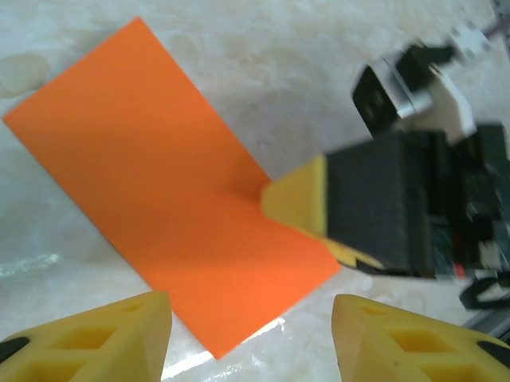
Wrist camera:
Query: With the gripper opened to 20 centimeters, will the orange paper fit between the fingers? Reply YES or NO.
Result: YES.
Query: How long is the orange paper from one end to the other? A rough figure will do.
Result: 20 centimeters.
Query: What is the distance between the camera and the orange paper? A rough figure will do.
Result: 19 centimeters.
